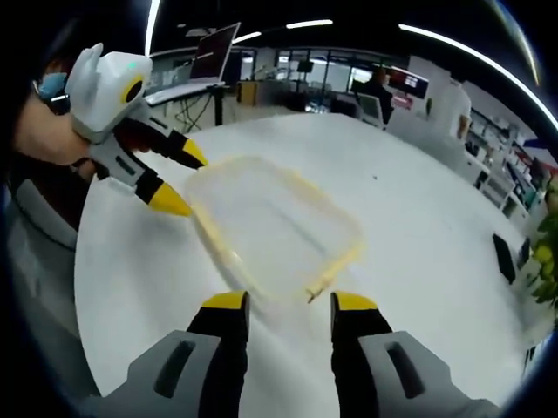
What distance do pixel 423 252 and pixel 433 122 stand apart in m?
2.30

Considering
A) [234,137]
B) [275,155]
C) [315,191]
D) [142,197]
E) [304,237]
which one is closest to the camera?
[142,197]

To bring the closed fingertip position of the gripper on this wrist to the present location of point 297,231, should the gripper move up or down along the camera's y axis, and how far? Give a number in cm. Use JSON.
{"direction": "up", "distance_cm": 3.1}

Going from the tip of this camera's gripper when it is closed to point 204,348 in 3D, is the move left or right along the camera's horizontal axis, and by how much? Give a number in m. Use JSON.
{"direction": "left", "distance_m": 0.041}

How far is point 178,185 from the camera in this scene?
280 mm

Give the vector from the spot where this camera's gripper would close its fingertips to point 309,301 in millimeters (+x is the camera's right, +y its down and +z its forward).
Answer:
(11, 33, 37)

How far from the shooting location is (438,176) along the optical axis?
1.554 ft

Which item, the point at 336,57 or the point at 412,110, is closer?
the point at 412,110

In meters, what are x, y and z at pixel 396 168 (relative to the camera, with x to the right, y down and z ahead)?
(0.301, -0.119, 0.437)

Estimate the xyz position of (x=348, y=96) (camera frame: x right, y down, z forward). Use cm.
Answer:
(144.1, -271.9, 356.9)

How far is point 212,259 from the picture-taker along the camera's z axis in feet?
0.62

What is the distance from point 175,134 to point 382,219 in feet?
1.02

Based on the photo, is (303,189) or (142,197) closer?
(142,197)

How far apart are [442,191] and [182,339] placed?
60.6 centimetres

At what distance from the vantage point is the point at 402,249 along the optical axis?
22.4cm

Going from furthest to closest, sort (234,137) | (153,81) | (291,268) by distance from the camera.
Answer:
(153,81) > (234,137) > (291,268)

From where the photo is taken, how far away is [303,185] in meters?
0.31

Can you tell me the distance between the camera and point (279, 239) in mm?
220

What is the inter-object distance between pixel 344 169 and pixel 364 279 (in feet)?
0.85

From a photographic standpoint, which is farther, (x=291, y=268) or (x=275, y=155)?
(x=275, y=155)

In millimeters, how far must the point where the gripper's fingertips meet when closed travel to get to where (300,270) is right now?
64

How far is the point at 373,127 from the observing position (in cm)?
81.4

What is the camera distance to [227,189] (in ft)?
0.93

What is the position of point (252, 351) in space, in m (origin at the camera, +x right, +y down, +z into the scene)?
(-0.029, 0.119, 0.123)

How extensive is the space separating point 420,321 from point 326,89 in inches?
195.38

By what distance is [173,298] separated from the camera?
146 mm

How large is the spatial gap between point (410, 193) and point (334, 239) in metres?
0.25
